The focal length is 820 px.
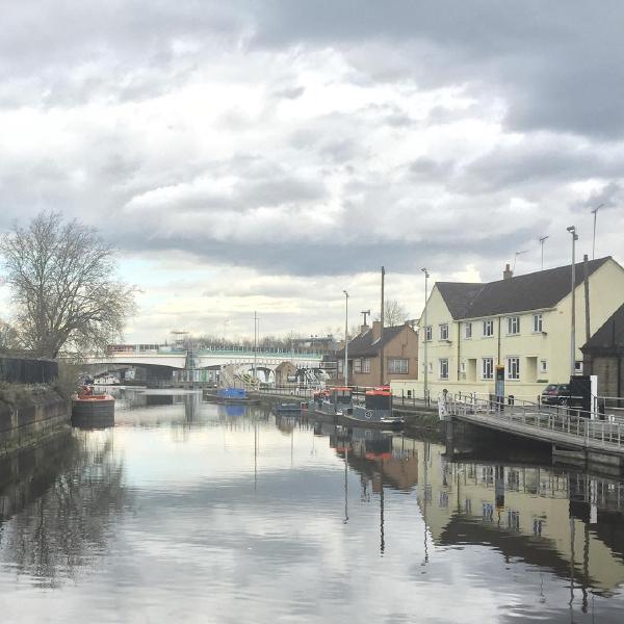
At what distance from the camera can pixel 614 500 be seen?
26891 mm

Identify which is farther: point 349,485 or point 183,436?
point 183,436

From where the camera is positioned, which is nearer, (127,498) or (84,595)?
(84,595)

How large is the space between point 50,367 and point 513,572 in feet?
157

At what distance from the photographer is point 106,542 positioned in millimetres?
19906

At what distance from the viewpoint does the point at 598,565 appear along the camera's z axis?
18.2m

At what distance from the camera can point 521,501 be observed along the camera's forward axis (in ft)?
88.7

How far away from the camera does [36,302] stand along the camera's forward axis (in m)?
67.8

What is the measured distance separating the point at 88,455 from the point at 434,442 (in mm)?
20354

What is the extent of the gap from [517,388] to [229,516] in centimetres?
3826

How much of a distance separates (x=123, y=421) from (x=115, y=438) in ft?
58.6

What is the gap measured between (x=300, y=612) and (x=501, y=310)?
50980mm

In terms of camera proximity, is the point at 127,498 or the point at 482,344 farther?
the point at 482,344

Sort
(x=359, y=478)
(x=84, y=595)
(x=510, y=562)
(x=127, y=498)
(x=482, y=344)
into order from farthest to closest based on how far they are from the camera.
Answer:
(x=482, y=344) → (x=359, y=478) → (x=127, y=498) → (x=510, y=562) → (x=84, y=595)

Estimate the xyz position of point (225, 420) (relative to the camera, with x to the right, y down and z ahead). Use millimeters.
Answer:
(-7560, 9461, 71250)

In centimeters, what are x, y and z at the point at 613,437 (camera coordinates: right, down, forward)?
(1281, 533, 3481)

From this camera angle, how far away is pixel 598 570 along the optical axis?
1769 cm

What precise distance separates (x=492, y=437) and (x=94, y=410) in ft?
123

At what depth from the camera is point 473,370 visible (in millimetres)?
66812

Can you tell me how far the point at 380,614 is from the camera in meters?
14.2

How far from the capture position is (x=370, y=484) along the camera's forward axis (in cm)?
3123

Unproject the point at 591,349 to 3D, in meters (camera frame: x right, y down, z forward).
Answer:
(15.73, 2.14, 46.09)

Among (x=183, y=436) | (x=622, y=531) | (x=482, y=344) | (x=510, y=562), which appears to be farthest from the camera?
(x=482, y=344)
